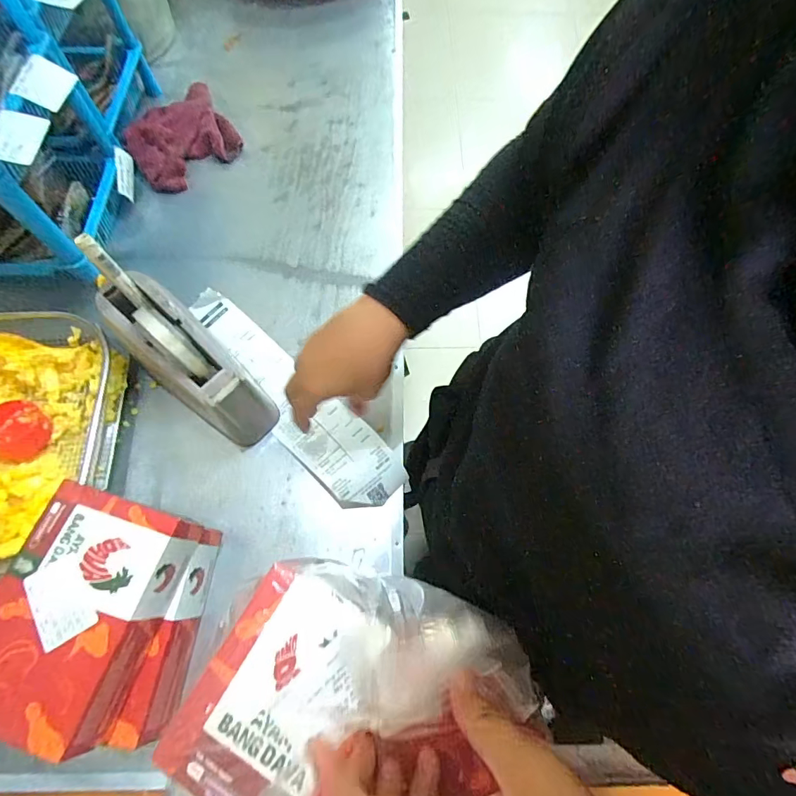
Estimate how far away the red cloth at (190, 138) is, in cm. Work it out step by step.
Edges: (139, 172), (227, 119)
True size ~ 14.9 cm
Size in pixels = sqrt((227 - 139)**2 + (172 - 119)**2) = 103 px
Focal length ~ 450 px
Distance = focal length * true size / size in pixels = 450 * 14.9 / 103 = 65.1 cm
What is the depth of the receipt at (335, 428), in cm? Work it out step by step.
Edges: (206, 289), (398, 489)
True size ~ 32.1 cm
Size in pixels = sqrt((398 - 206)**2 + (489 - 289)**2) = 277 px
Distance = focal length * true size / size in pixels = 450 * 32.1 / 277 = 52.1 cm
